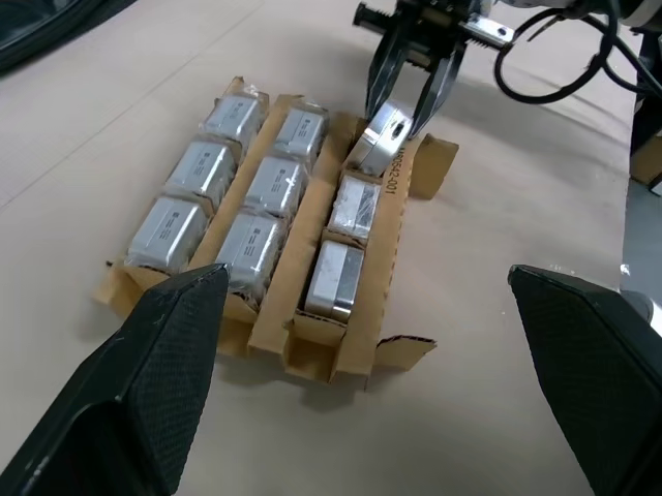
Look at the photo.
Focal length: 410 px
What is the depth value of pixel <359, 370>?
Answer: 7.3 inches
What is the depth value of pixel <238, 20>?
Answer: 15.4 inches
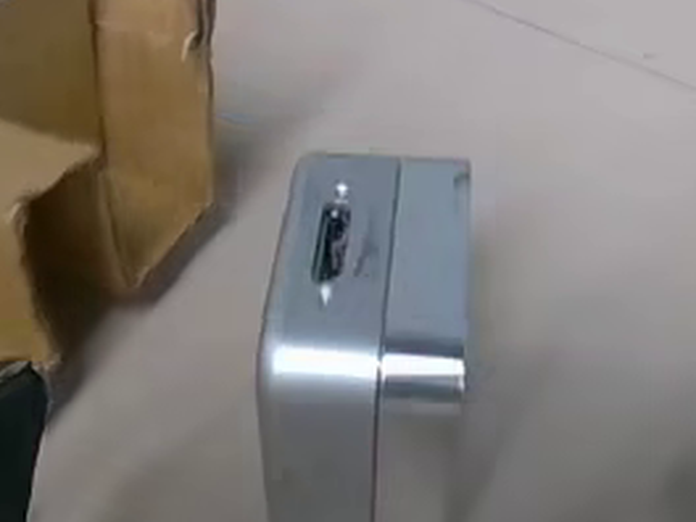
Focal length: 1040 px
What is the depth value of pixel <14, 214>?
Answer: 5.2 inches
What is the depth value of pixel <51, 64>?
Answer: 6.1 inches
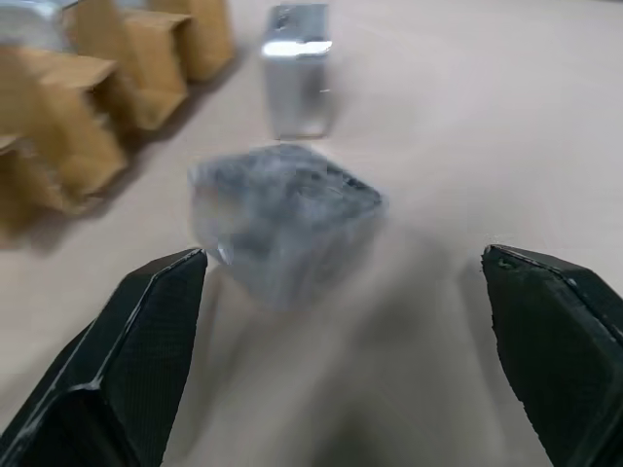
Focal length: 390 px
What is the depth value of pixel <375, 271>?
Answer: 4.4 inches
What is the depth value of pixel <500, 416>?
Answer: 3.3 inches
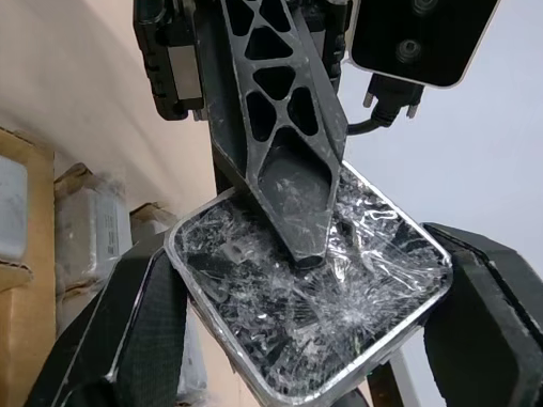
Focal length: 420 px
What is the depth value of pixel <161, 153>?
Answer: 12.1 inches
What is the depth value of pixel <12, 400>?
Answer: 4.3 inches
